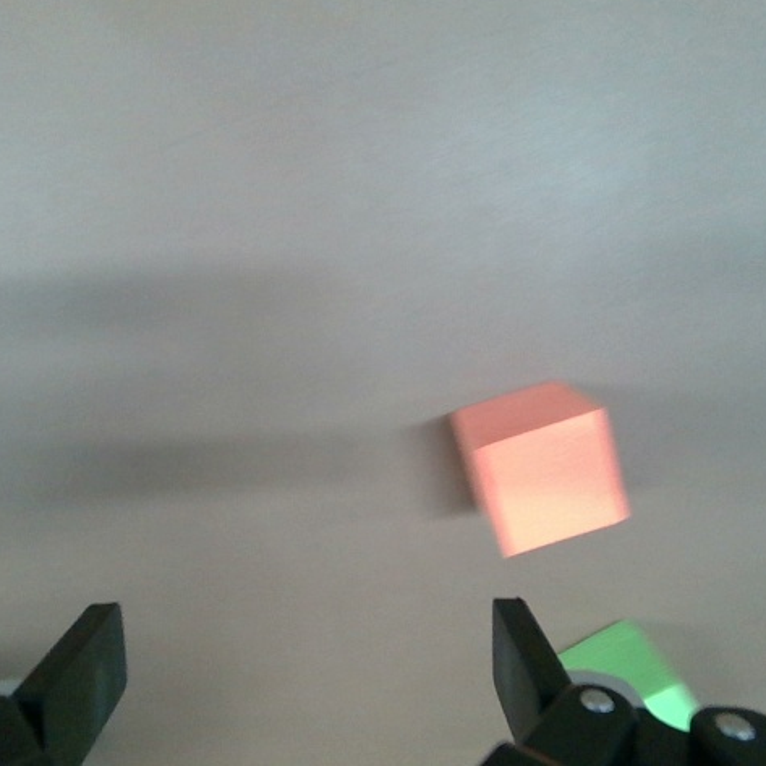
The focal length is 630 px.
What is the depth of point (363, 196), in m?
0.323
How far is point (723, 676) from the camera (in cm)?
39.5
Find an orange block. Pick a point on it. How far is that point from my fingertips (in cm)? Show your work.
Where the fingertips would meet: pixel (310, 608), depth ≈ 16.4 cm
Orange block: pixel (536, 446), depth ≈ 29.4 cm
Ahead = object depth − fingertip depth = 29.4 − 16.4 = 13.0 cm
Right of the fingertips ≈ 9.7 cm
Down from the fingertips ≈ -2.9 cm
Straight-line distance = √(ahead² + right² + down²) = √(13.0² + 9.7² + (-2.9)²) = 16.5 cm
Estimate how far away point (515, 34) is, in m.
0.308
